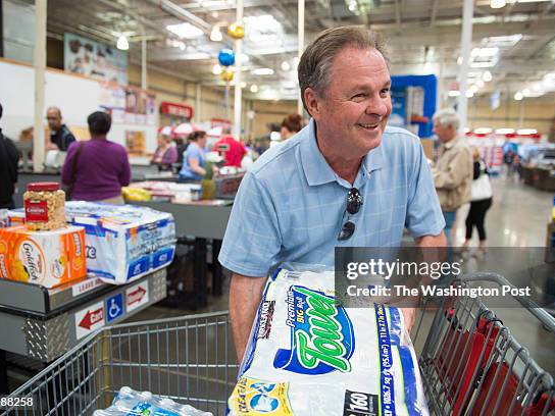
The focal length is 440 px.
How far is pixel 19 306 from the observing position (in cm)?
169

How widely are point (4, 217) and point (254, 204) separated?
1.43m

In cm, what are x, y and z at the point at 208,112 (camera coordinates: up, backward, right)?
(611, -2815, -441)

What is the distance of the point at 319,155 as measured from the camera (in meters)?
1.30

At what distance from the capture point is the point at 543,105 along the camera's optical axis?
30347 millimetres

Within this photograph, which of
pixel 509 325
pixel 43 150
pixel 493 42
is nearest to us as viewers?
pixel 509 325

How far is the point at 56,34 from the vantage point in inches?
616

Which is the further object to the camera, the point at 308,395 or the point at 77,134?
the point at 77,134

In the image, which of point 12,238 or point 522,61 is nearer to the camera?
point 12,238

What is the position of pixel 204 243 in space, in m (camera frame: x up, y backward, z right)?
(-0.32, -4.04, -0.67)

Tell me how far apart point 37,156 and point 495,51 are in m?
16.3

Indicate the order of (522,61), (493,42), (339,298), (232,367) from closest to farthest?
(339,298) < (232,367) < (493,42) < (522,61)

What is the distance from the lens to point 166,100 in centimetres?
2351

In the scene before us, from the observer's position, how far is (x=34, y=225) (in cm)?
173

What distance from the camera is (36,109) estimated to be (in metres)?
5.86

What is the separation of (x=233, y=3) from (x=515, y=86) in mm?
21052

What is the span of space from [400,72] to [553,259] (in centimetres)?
1987

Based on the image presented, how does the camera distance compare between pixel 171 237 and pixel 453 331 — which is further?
pixel 171 237

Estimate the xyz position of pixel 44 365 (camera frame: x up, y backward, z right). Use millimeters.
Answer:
(-893, -2491, -1321)

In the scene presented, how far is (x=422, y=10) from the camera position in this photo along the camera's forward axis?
12787 millimetres

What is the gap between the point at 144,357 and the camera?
281 cm

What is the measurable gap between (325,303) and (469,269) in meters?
4.93

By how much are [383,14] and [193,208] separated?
38.5ft
